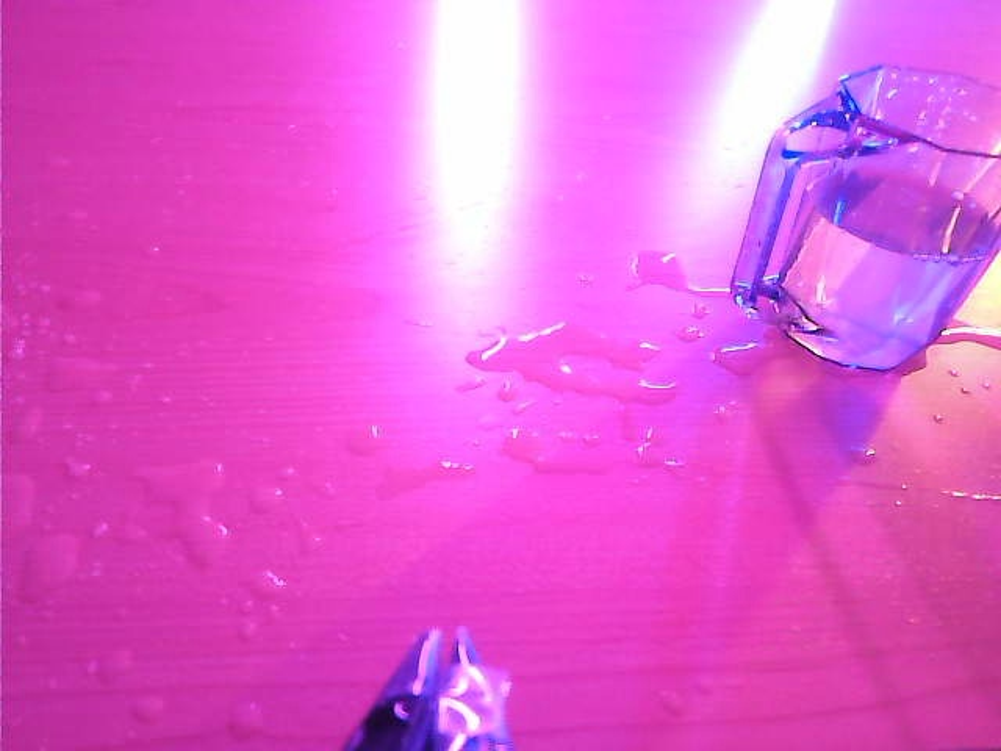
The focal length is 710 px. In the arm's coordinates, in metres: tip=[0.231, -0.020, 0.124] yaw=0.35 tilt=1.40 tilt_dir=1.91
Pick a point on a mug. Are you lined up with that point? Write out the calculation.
Mug: at (875, 219)
Where the gripper would land, going straight down: below the image
Offset right in the image ≈ 0.140 m
Offset up in the image ≈ 0.189 m
Image right, in the arm's axes = (cos(yaw), sin(yaw)) = (cos(0.35), sin(0.35)) = (0.939, 0.343)
Image up, in the arm's axes = (-sin(yaw), cos(yaw)) = (-0.343, 0.939)
Move = offset right * image right + offset up * image up = 0.140 * (0.939, 0.343) + 0.189 * (-0.343, 0.939) = (0.067, 0.225) m
Target = tip + move = (0.231, -0.020) + (0.067, 0.225) = (0.298, 0.205) m
Length of the move = sqrt(0.067^2 + 0.225^2) = 0.235 m
Lined up (within 0.02 m)? 0.235 >= 0.02, so no
